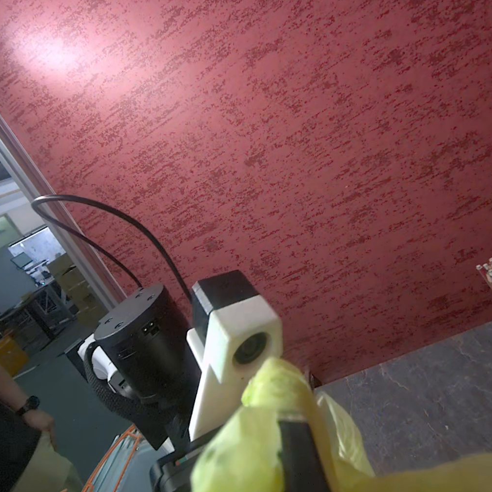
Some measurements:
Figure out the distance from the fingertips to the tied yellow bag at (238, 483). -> ~3 centimeters
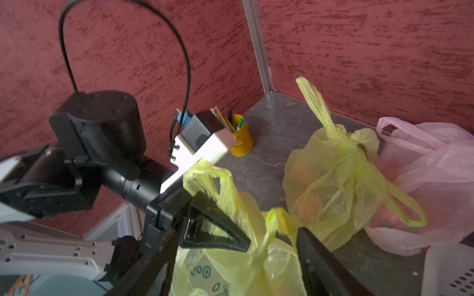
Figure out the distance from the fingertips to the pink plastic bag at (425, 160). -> ~37 centimeters
